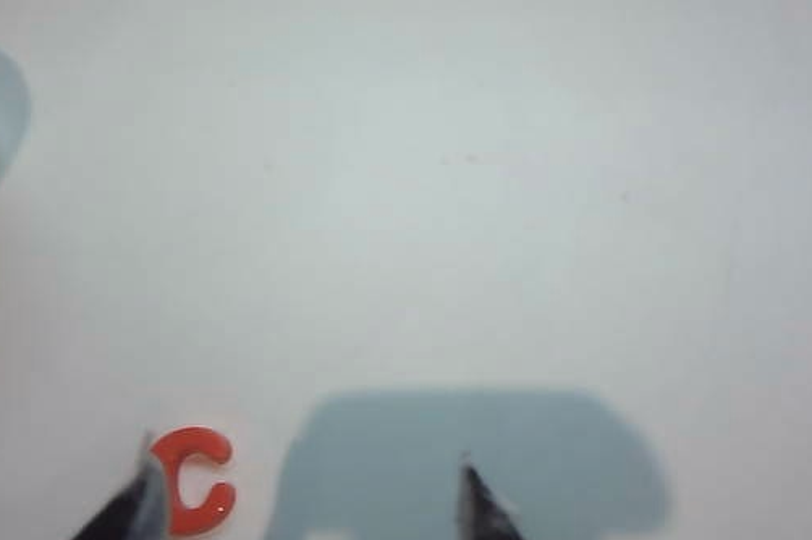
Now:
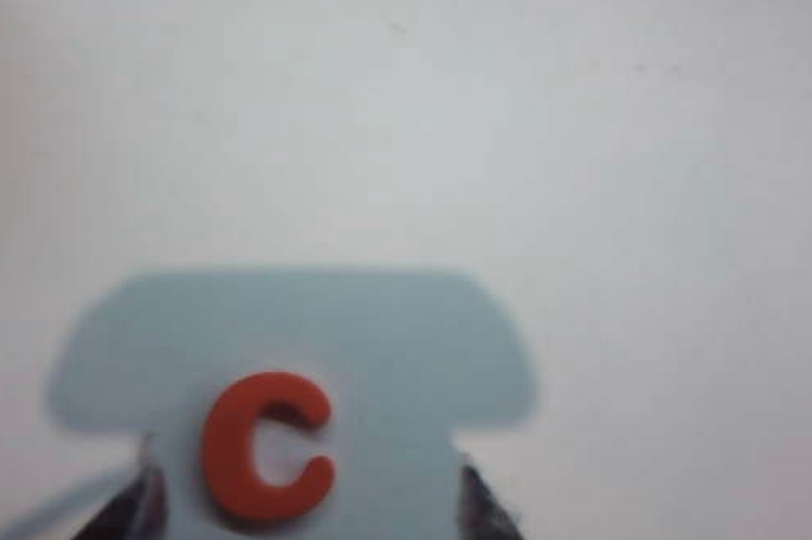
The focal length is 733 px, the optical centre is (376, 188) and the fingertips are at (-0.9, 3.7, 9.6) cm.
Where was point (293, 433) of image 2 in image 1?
[205, 469]
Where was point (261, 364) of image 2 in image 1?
[185, 424]
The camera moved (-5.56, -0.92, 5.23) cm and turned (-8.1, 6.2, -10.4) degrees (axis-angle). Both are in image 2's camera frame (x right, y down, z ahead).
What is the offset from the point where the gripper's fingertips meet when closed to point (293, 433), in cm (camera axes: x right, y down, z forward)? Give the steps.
In image 1: (205, 469)
Lens distortion: small
Without the rotation = (205, 469) rotated by (8.1, -6.2, 10.4) degrees = (89, 322)
Disparity in x = 89 - 293 = -204 px
Pixels from centre = 89 - 376 = -287 px
Depth = (focal length × move right - pixels from centre × move ahead) / disparity = (733 × (-5.56) - (-287) × 5.23) / (-204) = (-4075.48 - (-1501.01)) / (-204) = -2574.47 / (-204) = 12.6 cm
Right of the camera = (x - centre x) × depth / focal length = (293 - 376) × 12.6 / 733 = -1.4 cm
Down from the camera = (y - centre y) × depth / focal length = (433 - 188) × 12.6 / 733 = 4.2 cm
Offset = (right, down, depth) - fingertips = (-1.4, 4.2, 12.6) - (-0.9, 3.7, 9.6) = (-0.5, 0.5, 3.0) cm
Between the fingers? no
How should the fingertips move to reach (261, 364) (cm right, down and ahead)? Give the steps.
In image 1: (185, 424)
Lens distortion: small
Without the rotation = (185, 424) rotated by (8.1, -6.2, 10.4) degrees = (74, 276)
Disparity in x = 74 - 261 = -187 px
Pixels from centre = 74 - 376 = -302 px
Depth = (focal length × move right - pixels from centre × move ahead) / disparity = (733 × (-5.56) - (-302) × 5.23) / (-187) = (-4075.48 - (-1579.46)) / (-187) = -2496.02 / (-187) = 13.3 cm
Right of the camera = (x - centre x) × depth / focal length = (261 - 376) × 13.3 / 733 = -2.1 cm
Down from the camera = (y - centre y) × depth / focal length = (364 - 188) × 13.3 / 733 = 3.2 cm
Offset = (right, down, depth) - fingertips = (-2.1, 3.2, 13.3) - (-0.9, 3.7, 9.6) = (-1.2, -0.5, 3.7) cm
Between the fingers? no
